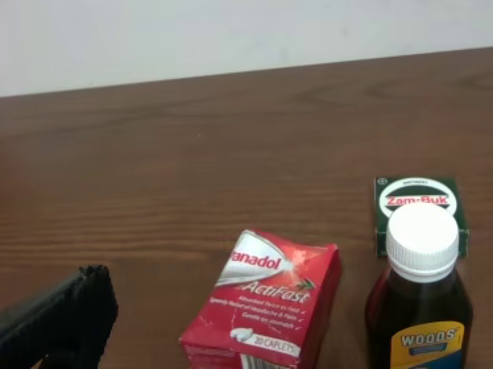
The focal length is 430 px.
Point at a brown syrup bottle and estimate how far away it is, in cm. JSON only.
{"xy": [421, 295], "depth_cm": 18.4}
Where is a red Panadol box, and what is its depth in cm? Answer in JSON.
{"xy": [265, 303], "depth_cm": 24.7}
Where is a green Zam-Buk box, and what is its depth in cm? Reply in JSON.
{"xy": [419, 189], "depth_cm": 32.8}
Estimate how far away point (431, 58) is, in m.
0.588
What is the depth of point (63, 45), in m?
0.609
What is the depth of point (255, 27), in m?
0.587
